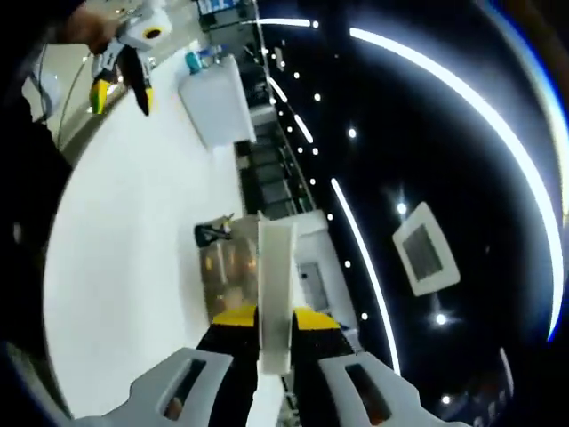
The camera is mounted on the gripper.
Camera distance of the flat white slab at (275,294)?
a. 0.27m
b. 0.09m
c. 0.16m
b
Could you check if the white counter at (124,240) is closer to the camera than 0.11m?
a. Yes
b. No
b
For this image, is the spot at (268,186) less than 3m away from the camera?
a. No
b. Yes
a
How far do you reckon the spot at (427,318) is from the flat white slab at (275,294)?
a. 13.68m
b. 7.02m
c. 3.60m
c
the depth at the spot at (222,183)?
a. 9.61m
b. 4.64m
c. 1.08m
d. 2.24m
c
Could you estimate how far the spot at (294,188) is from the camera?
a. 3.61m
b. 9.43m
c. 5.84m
c
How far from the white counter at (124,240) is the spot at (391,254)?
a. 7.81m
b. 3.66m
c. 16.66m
b
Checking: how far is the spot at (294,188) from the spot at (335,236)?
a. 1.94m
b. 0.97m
a
